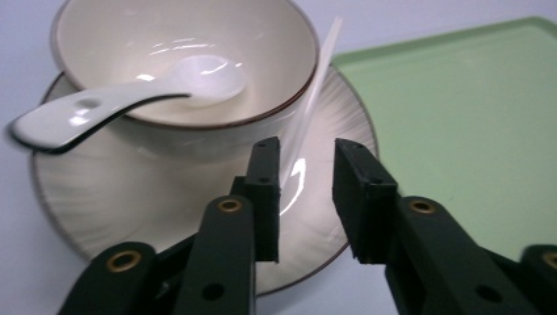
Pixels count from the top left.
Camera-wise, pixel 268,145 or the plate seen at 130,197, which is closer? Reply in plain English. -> Pixel 268,145, by the look of it.
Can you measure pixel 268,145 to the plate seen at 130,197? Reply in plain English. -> Estimated: 8.7 cm.
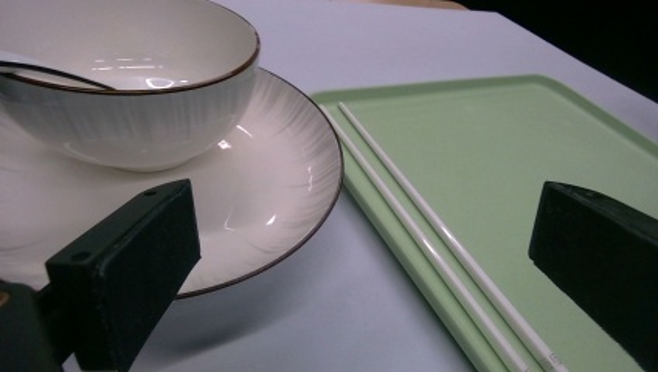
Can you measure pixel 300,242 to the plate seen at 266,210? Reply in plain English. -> Estimated: 4.8 cm.
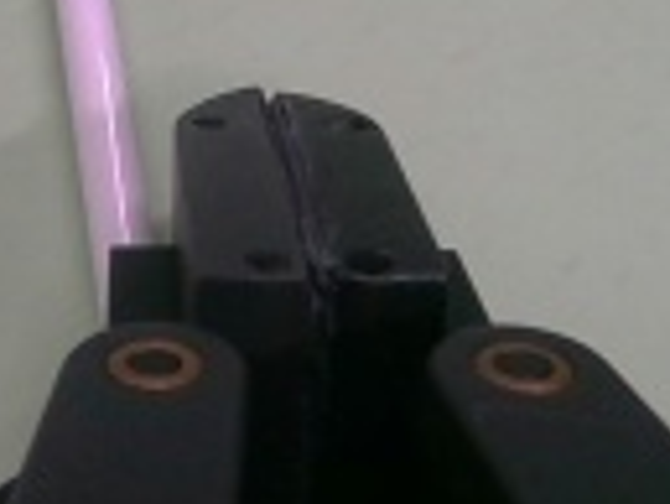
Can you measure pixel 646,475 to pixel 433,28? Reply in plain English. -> Estimated: 7.1 cm.
